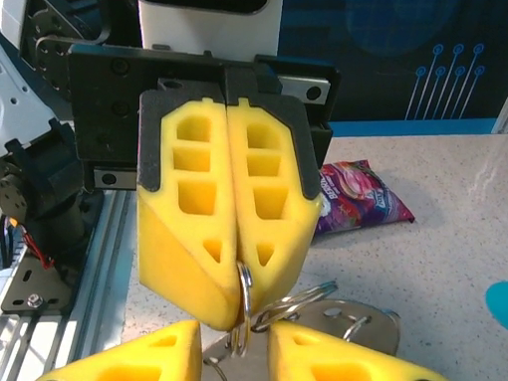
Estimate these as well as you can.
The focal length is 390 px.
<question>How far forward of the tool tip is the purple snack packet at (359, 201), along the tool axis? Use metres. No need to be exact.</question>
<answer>0.38 metres more.</answer>
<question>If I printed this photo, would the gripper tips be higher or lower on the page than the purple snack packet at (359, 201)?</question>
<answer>In the photo, the gripper tips appear lower than the purple snack packet at (359, 201).</answer>
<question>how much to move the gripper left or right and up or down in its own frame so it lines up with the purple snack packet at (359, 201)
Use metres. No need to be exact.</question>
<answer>It's 0.16 metres right and 0.15 metres down in the gripper's frame.</answer>
